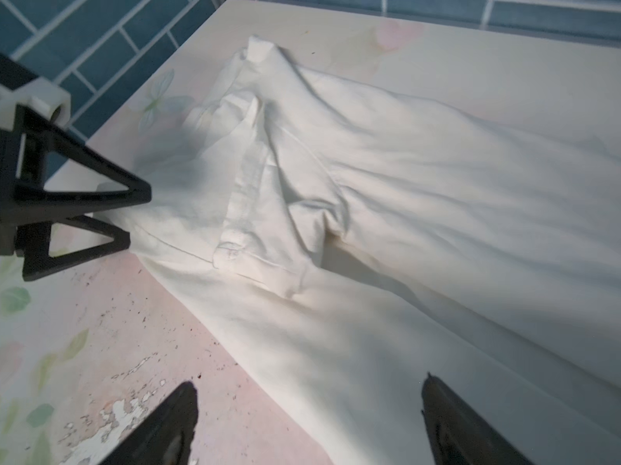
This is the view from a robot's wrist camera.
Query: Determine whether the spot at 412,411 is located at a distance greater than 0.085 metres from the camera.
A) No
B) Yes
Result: B) Yes
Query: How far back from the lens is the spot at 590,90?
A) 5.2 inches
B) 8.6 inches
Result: B) 8.6 inches
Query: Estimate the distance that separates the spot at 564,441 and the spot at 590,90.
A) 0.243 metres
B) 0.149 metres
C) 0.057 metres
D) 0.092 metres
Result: A) 0.243 metres
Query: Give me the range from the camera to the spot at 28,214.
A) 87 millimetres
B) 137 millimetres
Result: B) 137 millimetres
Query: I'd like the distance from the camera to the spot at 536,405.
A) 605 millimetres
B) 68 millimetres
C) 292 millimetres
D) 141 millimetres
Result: D) 141 millimetres
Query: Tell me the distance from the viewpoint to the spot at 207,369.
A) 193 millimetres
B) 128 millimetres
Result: A) 193 millimetres
